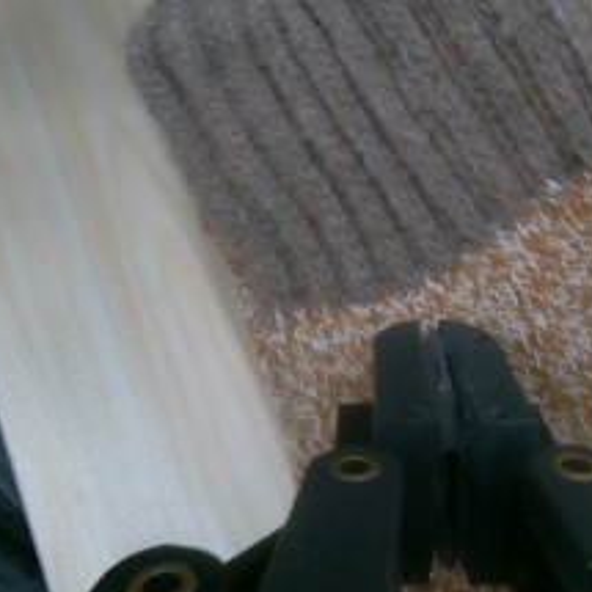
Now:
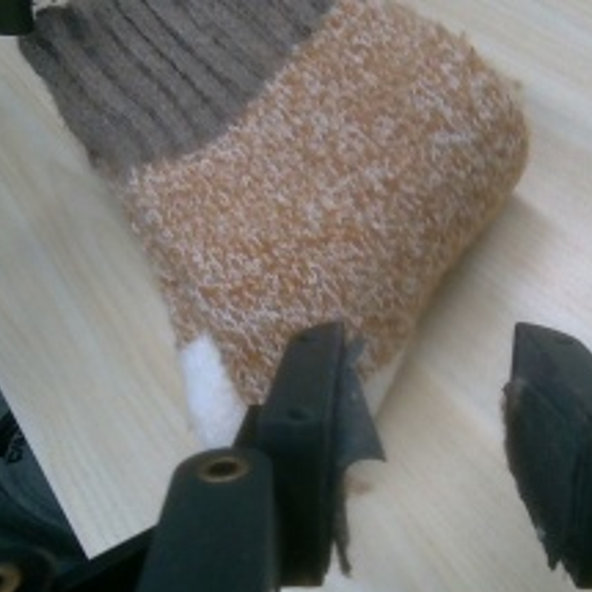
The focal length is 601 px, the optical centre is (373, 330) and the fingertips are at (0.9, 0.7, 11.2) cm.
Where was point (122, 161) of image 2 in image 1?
[261, 289]
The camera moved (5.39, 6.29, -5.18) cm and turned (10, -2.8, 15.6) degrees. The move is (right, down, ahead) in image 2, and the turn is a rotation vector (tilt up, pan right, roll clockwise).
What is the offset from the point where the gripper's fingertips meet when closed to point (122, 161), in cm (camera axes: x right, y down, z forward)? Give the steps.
In image 1: (261, 289)
Lens distortion: small
With the camera's turn undone = (261, 289) rotated by (-10, 2.8, -15.6) degrees = (297, 421)
Parallax in y = 421 - 161 = 260 px
Pixels from centre = 421 - 330 = 91 px
Depth = (focal length · move down - pixels from centre · move ahead) / parallax = (601 · 6.29 - 91 · (-5.18)) / 260 = (3780.29 - (-471.38)) / 260 = 4251.67 / 260 = 16.4 cm
Right of the camera = (x - centre x) · depth / focal length = (122 - 373) · 16.4 / 601 = -6.8 cm
Down from the camera = (y - centre y) · depth / focal length = (161 - 330) · 16.4 / 601 = -4.6 cm
From the fingertips = (right, down, depth) - fingertips = (-6.8, -4.6, 16.4) - (0.9, 0.7, 11.2) = (-7.7, -5.3, 5.2) cm
Between the fingers? no
